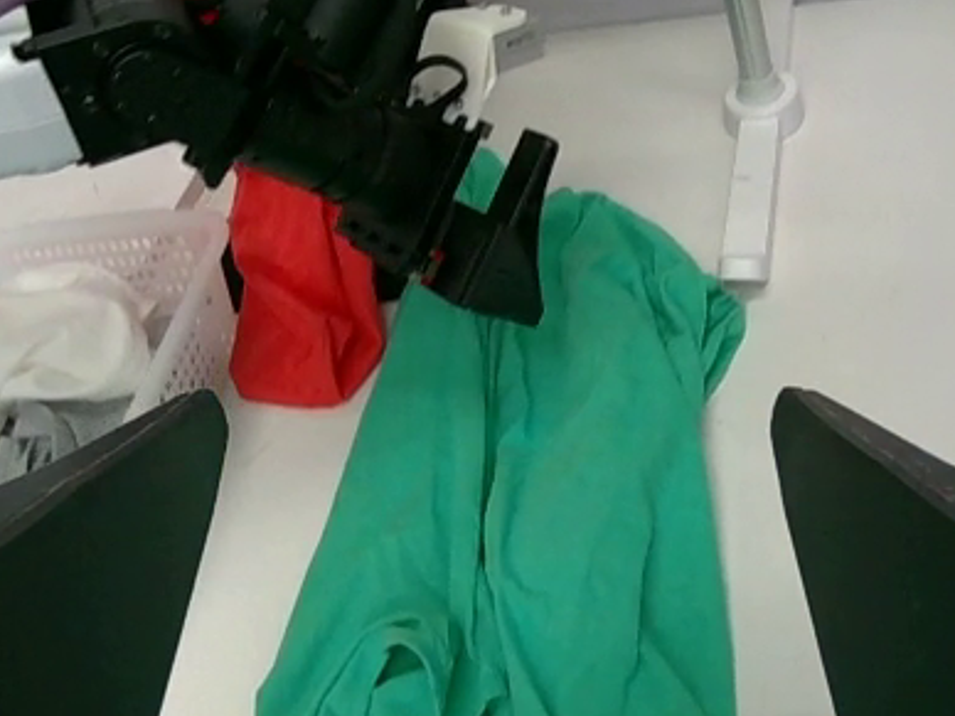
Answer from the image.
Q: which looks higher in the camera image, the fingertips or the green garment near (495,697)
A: The fingertips.
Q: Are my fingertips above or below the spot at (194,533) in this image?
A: Above.
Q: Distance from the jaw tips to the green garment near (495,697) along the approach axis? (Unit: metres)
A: 0.062 metres forward.
